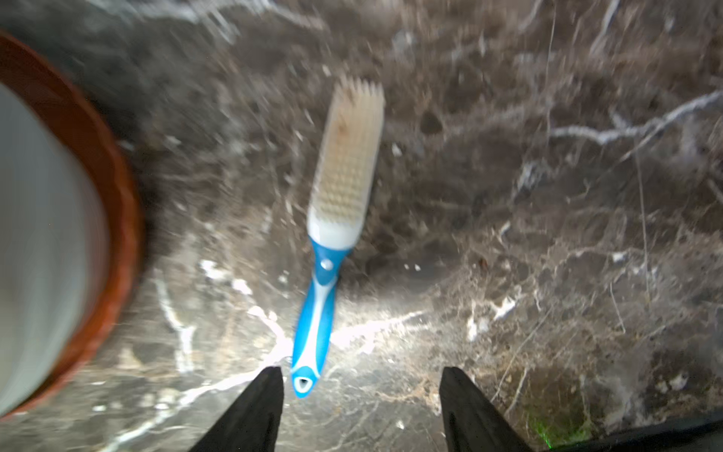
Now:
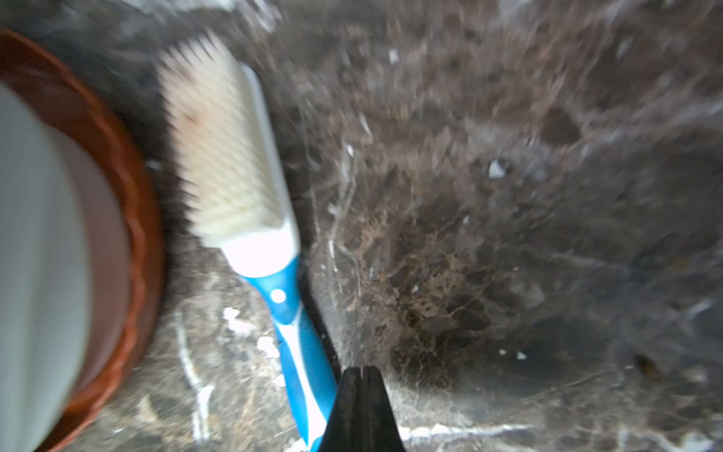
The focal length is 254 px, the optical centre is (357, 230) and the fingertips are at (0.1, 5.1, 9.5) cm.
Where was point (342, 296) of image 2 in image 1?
[299, 241]
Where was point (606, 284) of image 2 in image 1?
[460, 218]
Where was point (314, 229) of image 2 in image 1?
[275, 194]
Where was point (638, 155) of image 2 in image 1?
[471, 141]
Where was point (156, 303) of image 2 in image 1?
[136, 264]
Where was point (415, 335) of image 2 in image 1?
[352, 263]
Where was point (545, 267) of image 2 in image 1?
[428, 210]
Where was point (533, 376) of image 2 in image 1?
[425, 279]
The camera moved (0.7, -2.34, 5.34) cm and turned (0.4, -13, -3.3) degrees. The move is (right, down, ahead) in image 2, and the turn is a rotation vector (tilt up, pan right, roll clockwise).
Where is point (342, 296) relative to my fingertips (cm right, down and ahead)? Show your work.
Match in image 1: (299, 241)
Lens distortion: small
Corrected for the turn = (299, 241) rotated by (-0.4, 13, 3.3) degrees = (357, 241)
Disparity in y = 241 - 296 = -55 px
Pixels from centre = 241 - 230 = 11 px
Depth = (focal length * move down - pixels from centre * move ahead) / disparity = (254 * (-2.34) - 11 * 5.34) / (-55) = (-594.36 - 58.74) / (-55) = -653.1 / (-55) = 11.9 cm
Right of the camera ≈ -0.7 cm
Down from the camera ≈ 2.9 cm
Offset = (right, down, depth) - fingertips = (-0.7, 2.9, 11.9) - (0.1, 5.1, 9.5) = (-0.8, -2.2, 2.4) cm
Is that point where the fingertips would close? no
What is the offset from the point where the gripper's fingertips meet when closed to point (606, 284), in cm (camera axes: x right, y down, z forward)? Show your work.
Match in image 1: (460, 218)
Lens distortion: small
Corrected for the turn = (460, 218) rotated by (-0.4, 13, 3.3) degrees = (536, 227)
Disparity in x = 536 - 606 = -70 px
Pixels from centre = 536 - 357 = 179 px
Depth = (focal length * move right - pixels from centre * move ahead) / disparity = (254 * 0.7 - 179 * 5.34) / (-70) = (177.8 - 955.86) / (-70) = -778.06 / (-70) = 11.1 cm
Right of the camera ≈ 10.9 cm
Down from the camera ≈ 2.2 cm
Offset = (right, down, depth) - fingertips = (10.9, 2.2, 11.1) - (0.1, 5.1, 9.5) = (10.8, -2.9, 1.6) cm
Is that point where the fingertips would close? no
